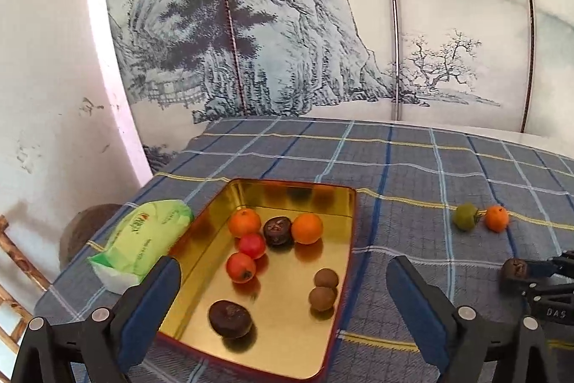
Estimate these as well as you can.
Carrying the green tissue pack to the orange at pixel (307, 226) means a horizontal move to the right in the frame.
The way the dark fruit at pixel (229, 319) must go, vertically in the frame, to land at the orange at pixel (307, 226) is up.
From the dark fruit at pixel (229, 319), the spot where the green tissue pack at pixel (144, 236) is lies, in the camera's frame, 110 mm to the left, 58 mm up and 58 mm forward.
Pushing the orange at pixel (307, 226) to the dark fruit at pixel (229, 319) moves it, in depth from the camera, closer
